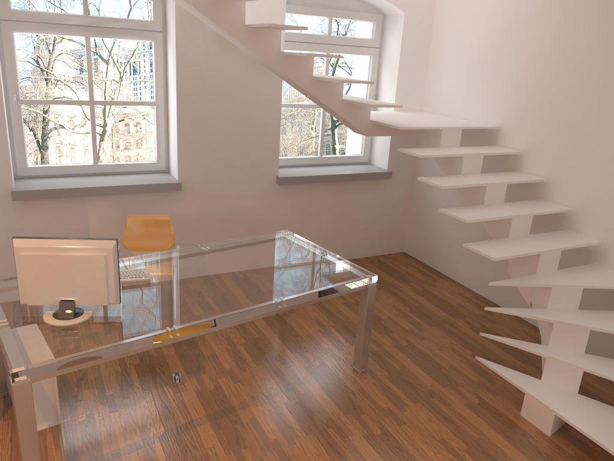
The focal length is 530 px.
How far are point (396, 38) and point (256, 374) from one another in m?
3.67

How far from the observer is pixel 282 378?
3711 mm

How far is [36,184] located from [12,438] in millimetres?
2134

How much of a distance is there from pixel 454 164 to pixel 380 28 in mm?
2002

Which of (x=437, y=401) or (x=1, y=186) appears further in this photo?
(x=1, y=186)

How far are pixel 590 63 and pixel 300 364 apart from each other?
123 inches

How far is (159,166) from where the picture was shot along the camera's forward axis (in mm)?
5007

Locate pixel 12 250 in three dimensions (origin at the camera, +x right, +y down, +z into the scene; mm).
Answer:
(-2407, 164, 4344)

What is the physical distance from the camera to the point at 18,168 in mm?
4476

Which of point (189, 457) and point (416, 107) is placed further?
point (416, 107)

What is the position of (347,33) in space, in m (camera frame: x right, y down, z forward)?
(0.56, -2.74, 7.39)

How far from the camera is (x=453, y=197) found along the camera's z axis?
548 cm

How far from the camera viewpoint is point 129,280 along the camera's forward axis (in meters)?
3.27

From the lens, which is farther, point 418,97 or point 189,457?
point 418,97

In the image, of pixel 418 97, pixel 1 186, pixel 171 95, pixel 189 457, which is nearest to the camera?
pixel 189 457

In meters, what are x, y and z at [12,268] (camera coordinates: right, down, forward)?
(-2.43, 0.31, 4.39)

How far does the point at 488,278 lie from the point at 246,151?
2.63m

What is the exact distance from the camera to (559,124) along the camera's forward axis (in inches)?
169

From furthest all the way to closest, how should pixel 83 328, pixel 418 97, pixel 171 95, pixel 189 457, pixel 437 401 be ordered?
pixel 418 97
pixel 171 95
pixel 437 401
pixel 189 457
pixel 83 328

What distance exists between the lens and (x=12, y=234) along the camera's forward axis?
431 centimetres

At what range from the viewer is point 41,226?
439 centimetres

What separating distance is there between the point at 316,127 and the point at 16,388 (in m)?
5.87

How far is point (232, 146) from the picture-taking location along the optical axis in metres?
4.93
